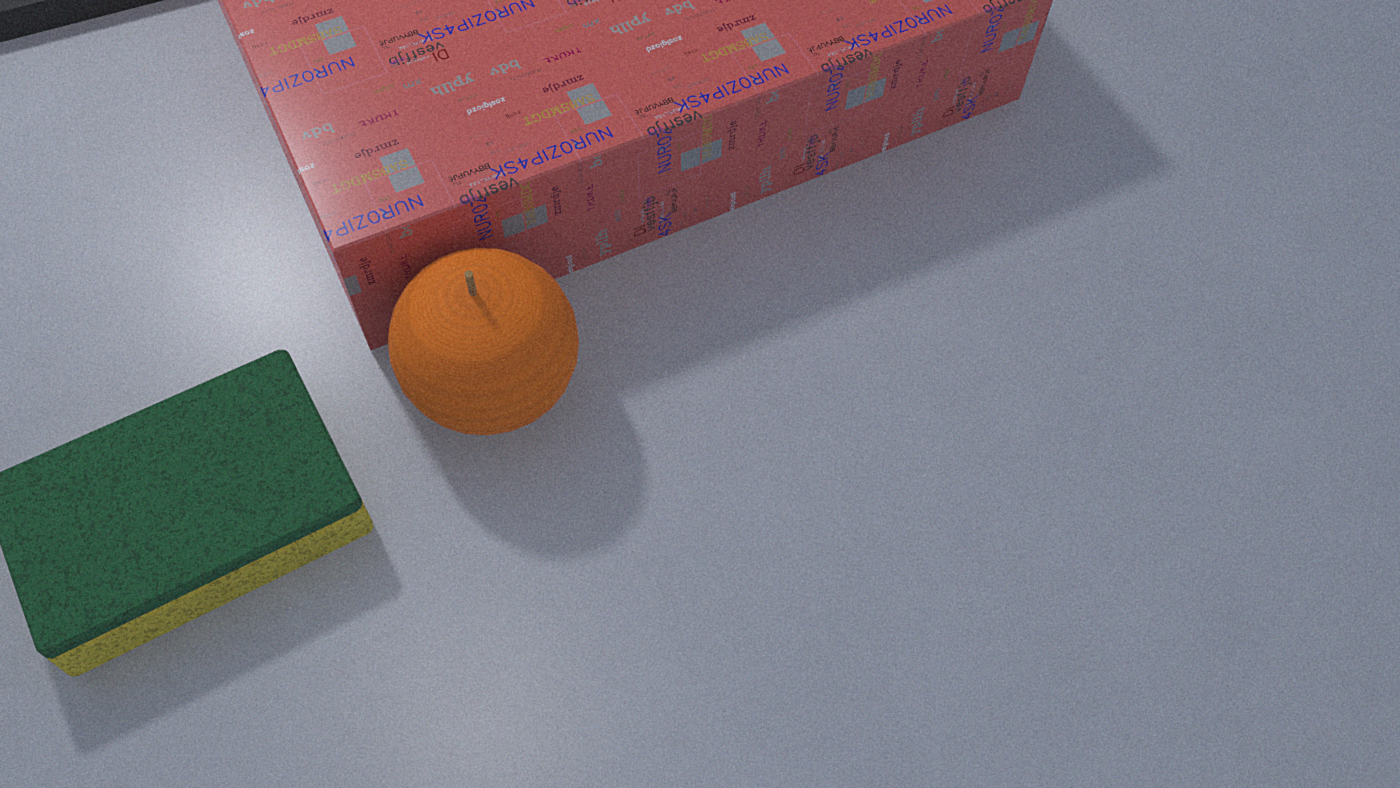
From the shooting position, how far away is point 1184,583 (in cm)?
41.0

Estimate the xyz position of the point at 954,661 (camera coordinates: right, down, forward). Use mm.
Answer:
(79, 83, 395)

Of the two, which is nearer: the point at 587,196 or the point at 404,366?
the point at 404,366

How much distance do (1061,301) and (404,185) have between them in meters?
0.234

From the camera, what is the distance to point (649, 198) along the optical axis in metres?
0.449

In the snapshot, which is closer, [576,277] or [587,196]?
[587,196]

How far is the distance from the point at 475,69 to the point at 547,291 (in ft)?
0.289

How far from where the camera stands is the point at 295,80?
42.9cm

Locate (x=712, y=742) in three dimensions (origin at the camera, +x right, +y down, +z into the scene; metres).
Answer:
(0.004, 0.104, 0.381)

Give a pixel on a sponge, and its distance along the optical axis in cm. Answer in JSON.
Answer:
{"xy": [174, 513], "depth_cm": 38.8}

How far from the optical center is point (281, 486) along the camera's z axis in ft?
1.290

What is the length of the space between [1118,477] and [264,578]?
27.9cm

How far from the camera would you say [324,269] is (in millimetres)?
463

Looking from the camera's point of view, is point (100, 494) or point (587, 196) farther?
point (587, 196)

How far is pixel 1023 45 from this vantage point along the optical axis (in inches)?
18.91

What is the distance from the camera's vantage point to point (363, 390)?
438 mm

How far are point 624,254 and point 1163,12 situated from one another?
0.842 ft

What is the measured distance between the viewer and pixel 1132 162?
49.6 cm
